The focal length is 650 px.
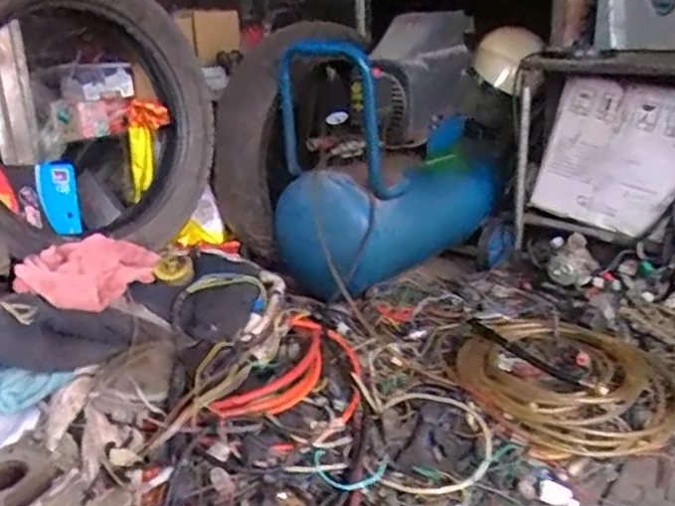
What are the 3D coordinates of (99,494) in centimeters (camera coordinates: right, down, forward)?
(-31.4, 31.9, 85.7)

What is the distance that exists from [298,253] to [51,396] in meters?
0.61

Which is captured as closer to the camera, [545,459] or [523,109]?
[545,459]

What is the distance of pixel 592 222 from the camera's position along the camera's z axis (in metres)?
1.43

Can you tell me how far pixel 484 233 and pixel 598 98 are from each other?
454 millimetres

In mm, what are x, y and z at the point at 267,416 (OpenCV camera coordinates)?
(-102, 239, 949)

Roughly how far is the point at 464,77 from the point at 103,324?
3.112ft

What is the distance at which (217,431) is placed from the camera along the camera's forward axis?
2.985 feet

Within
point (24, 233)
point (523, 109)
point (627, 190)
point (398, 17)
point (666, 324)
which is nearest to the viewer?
point (24, 233)

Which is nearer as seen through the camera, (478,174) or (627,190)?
(627,190)

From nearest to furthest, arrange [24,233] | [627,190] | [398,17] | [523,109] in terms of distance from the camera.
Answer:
[24,233] < [627,190] < [523,109] < [398,17]

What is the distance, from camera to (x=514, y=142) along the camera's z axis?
159.5 centimetres

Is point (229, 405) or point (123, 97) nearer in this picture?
point (229, 405)

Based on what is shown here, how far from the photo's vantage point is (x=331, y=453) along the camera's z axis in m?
0.91

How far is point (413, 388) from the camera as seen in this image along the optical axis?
3.388ft

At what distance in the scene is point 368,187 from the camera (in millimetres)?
1279

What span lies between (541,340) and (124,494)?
744 millimetres

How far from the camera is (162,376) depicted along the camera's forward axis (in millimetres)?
1028

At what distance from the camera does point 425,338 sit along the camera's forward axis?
47.57 inches

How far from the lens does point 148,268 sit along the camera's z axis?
1.15m

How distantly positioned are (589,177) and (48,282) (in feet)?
3.66

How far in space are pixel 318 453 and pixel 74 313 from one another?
43.8 centimetres

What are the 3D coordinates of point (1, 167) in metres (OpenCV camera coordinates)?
(-0.624, -0.159, 1.201)
